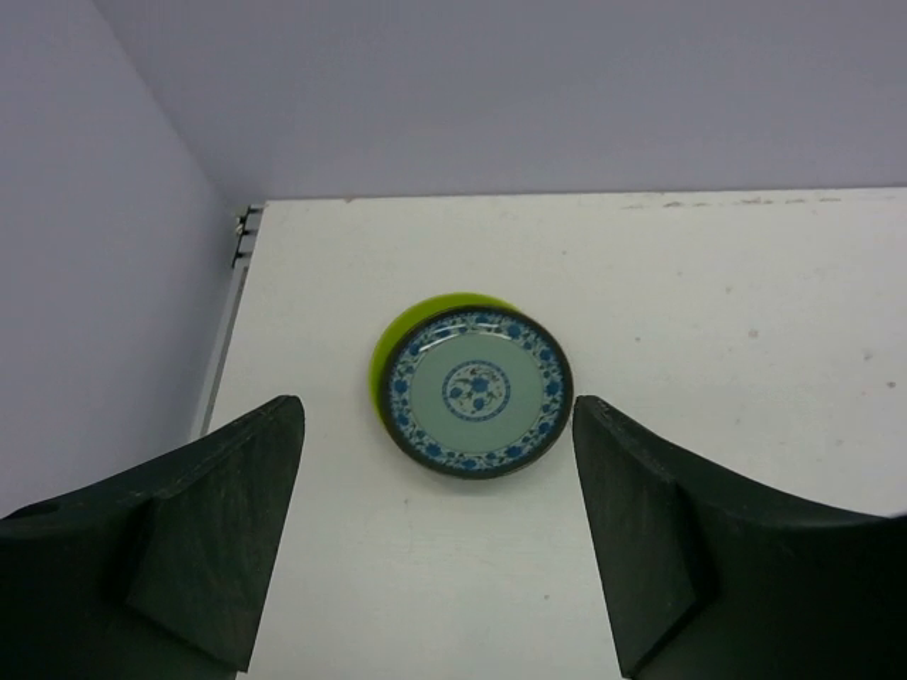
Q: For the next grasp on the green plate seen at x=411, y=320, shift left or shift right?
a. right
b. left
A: b
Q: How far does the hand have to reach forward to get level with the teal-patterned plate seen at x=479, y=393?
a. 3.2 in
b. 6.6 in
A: b
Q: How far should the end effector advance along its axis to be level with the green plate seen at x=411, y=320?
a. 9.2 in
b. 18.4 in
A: a
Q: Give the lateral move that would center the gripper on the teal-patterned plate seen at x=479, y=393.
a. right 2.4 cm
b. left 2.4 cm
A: a
